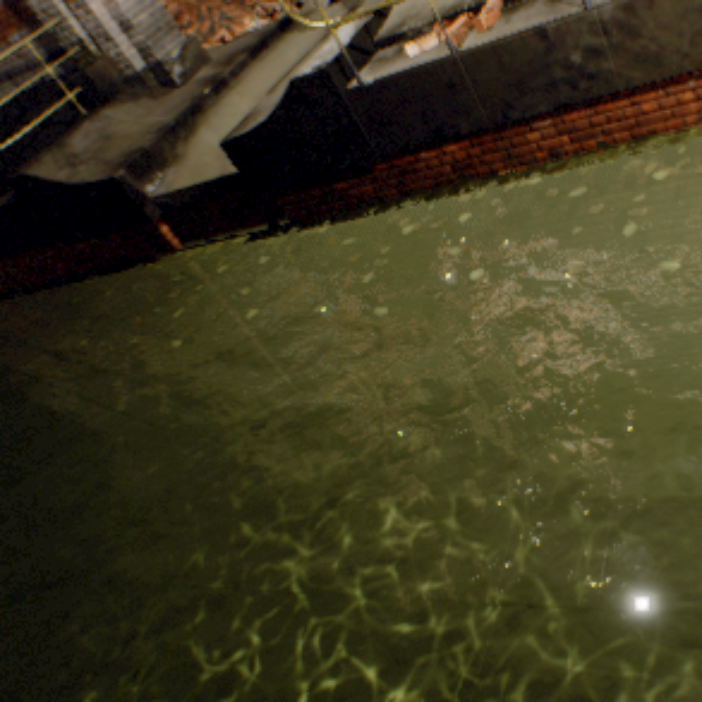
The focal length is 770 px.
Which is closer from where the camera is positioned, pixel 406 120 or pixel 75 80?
pixel 406 120

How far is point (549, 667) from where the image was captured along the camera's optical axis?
768 cm

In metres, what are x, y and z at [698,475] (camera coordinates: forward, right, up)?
(7.75, 3.79, -1.37)

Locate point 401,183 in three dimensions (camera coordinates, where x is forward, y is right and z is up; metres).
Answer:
(7.87, 0.56, 1.69)

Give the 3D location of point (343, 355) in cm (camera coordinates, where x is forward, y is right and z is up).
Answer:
(1066, -1, -8)

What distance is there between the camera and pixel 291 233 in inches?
369

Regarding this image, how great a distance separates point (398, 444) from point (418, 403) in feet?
2.08

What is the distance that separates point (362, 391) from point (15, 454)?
8.51 m

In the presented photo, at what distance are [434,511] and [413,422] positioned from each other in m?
1.30

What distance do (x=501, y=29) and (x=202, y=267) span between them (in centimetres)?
525

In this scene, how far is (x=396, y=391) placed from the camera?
35.3ft

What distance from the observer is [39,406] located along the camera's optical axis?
14.9 meters

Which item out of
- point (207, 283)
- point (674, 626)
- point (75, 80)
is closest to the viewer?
point (674, 626)

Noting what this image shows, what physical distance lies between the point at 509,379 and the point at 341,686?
414 cm

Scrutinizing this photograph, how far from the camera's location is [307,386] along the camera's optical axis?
37.9 ft

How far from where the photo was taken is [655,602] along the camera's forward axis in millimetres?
7323

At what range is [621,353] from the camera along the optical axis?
324 inches

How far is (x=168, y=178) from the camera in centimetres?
983

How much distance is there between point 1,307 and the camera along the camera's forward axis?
12.9 m

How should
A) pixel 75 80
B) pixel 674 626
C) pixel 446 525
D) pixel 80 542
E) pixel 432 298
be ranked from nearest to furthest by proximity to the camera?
pixel 674 626, pixel 432 298, pixel 446 525, pixel 75 80, pixel 80 542

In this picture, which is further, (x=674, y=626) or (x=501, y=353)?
(x=501, y=353)

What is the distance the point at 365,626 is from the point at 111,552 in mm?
5508

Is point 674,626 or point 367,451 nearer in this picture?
point 674,626
